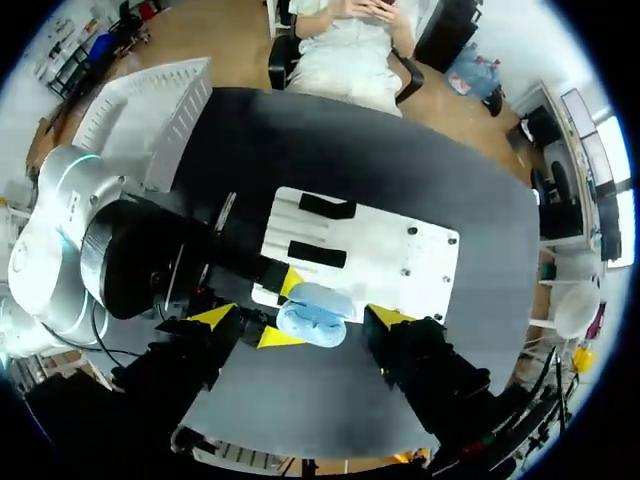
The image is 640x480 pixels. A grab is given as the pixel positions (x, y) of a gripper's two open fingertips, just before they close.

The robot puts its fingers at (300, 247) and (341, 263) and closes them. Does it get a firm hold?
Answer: No

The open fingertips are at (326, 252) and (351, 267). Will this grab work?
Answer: No

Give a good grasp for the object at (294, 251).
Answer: [[311, 270], [318, 238]]

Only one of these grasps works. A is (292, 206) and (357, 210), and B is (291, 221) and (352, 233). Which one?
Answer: A

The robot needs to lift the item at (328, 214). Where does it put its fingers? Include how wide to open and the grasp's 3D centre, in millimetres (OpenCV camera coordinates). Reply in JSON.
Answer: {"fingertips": [[322, 225], [328, 194]], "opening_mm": 42, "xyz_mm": [22, -30, 273]}

